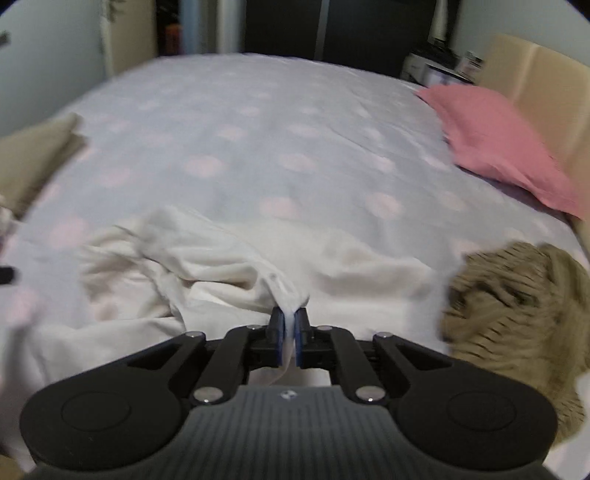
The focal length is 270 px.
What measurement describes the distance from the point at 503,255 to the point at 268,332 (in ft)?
1.224

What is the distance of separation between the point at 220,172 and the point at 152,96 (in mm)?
564

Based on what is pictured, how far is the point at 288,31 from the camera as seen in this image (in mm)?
1644

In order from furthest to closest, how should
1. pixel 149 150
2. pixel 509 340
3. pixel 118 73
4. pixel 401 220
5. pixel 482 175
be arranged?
pixel 118 73 → pixel 482 175 → pixel 149 150 → pixel 401 220 → pixel 509 340

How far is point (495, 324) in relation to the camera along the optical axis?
24.1cm

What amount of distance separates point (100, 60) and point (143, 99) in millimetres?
1321

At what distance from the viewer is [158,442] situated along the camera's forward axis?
0.127ft

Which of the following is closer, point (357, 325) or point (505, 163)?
point (357, 325)

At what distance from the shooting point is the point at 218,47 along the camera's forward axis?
5.752 ft

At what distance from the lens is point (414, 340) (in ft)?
0.957

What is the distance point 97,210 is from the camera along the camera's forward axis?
37.0cm

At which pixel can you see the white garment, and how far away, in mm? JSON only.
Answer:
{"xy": [229, 266], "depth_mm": 172}

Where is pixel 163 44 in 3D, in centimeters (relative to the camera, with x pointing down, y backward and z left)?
(-237.3, -227.7, 149.0)

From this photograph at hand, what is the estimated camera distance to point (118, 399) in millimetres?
48

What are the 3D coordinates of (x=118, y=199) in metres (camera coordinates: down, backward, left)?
(-0.084, -0.393, 0.292)

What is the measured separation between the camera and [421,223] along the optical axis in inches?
16.95

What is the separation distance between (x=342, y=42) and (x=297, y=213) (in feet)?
6.526

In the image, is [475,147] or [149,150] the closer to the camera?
[149,150]
